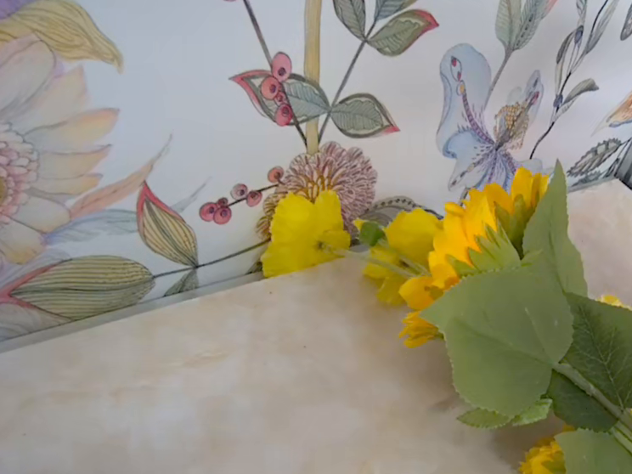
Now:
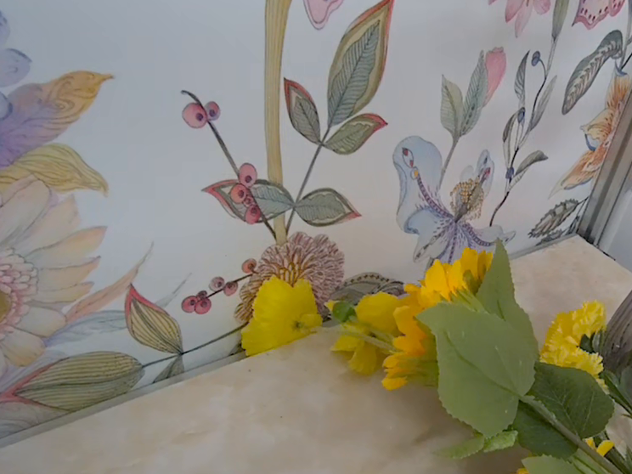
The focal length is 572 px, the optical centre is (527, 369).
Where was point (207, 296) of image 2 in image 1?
[228, 205]
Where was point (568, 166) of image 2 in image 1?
[617, 100]
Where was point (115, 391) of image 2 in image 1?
[123, 301]
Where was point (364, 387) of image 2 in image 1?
[394, 322]
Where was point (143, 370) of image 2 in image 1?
[154, 281]
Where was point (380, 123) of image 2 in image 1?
[431, 23]
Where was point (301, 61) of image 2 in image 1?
out of view
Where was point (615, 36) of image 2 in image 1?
out of view
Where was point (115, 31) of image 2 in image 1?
out of view
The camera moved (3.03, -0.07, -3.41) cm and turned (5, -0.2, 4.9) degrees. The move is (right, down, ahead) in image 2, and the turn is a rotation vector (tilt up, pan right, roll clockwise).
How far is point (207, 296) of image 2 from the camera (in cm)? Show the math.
In image 1: (228, 205)
Lens distortion: small, but non-square pixels can throw off triangulation
Depth by eye ≈ 37.6 cm
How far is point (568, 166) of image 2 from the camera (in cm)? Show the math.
In image 1: (617, 100)
Lens distortion: small, but non-square pixels can throw off triangulation
Depth by eye ≈ 66.6 cm
